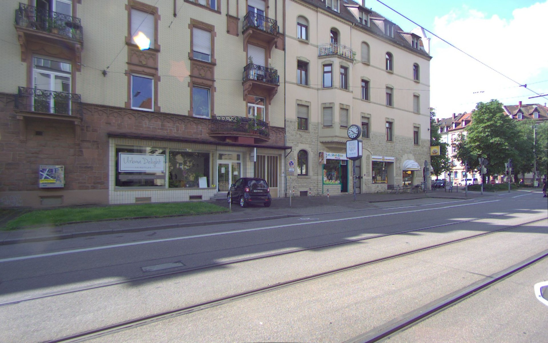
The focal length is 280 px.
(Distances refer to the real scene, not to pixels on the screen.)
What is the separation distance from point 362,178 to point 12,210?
2423 cm

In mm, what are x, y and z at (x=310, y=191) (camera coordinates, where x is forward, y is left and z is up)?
(22773, -2818, -1402)

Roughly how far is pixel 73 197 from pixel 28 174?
2.04 metres

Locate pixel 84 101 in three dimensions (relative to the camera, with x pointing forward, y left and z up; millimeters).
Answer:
(14317, 9783, 3512)

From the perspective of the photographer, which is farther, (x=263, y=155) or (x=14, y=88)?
(x=263, y=155)

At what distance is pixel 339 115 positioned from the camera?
23.5m

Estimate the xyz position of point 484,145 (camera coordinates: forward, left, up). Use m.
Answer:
(43.11, -32.01, 4.15)

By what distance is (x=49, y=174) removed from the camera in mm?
13311

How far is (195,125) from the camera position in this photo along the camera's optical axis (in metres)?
17.6

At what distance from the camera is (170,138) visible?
54.2ft

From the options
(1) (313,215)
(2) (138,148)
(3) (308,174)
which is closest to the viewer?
(1) (313,215)

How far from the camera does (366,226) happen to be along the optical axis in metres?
9.06

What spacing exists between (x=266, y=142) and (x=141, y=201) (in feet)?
29.8

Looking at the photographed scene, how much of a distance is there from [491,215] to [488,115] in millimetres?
41396

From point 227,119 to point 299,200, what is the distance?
6.99 metres

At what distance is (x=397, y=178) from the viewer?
2959 centimetres

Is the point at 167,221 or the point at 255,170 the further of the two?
the point at 255,170

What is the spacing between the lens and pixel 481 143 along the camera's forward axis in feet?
158

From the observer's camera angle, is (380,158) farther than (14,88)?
Yes

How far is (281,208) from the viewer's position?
14.1 meters

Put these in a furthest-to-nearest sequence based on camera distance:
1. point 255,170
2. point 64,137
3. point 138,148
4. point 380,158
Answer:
point 380,158 > point 255,170 > point 138,148 > point 64,137

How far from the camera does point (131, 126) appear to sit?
1555 cm

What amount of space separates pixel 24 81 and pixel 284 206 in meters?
13.6
